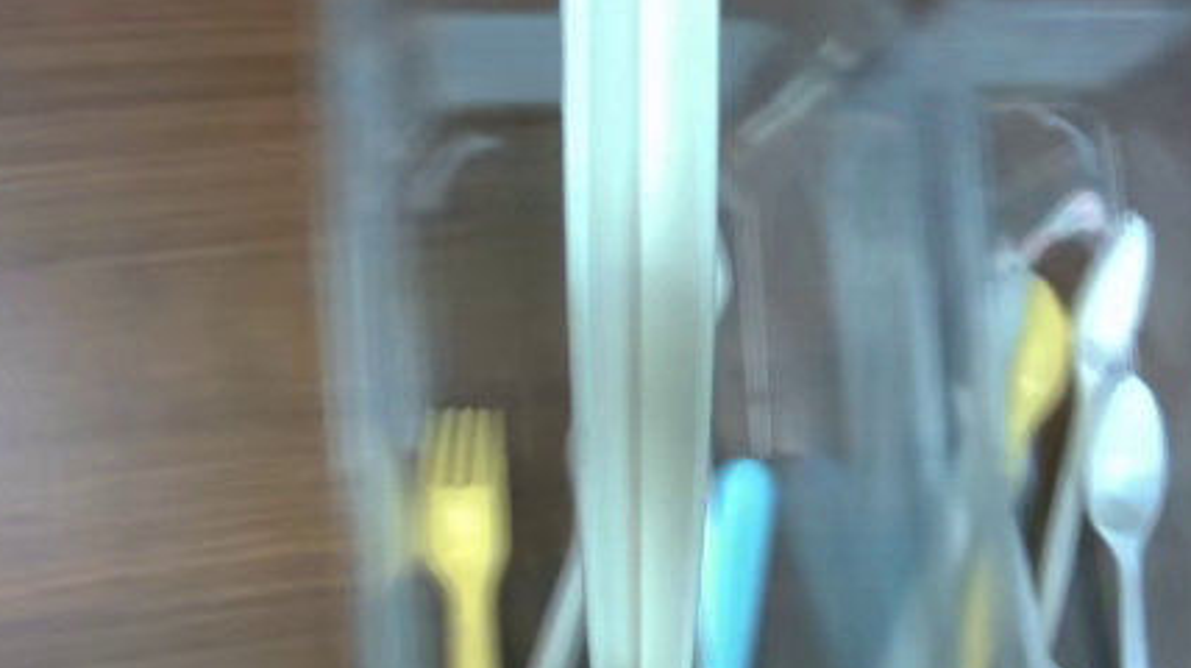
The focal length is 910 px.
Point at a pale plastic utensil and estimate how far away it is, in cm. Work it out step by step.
Location: (1114, 290)
Edge pixels: (1038, 569), (1134, 215)
Apparent span = √((1134 − 1038)² + (569 − 215)²) = 367 px
Physical span ≈ 13.7 cm
Depth = focal length × physical span / apparent span = 910 × 13.7 / 367 = 34.0 cm
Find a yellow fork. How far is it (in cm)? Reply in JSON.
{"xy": [466, 527], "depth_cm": 28.6}
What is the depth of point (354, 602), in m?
0.280
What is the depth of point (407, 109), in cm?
28.3
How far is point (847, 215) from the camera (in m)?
0.312
